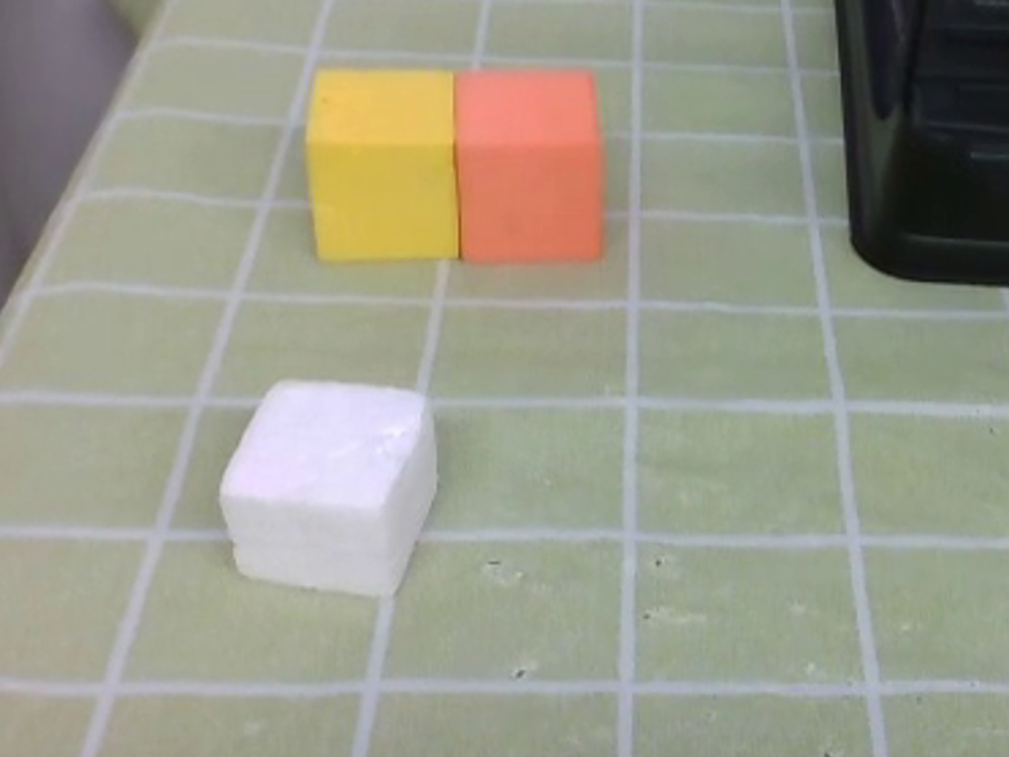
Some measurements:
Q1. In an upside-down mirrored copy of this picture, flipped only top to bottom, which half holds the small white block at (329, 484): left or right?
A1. Left.

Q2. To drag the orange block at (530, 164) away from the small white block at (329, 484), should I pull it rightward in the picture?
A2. Yes.

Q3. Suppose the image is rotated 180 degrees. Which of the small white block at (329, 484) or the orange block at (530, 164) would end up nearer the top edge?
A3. The small white block.

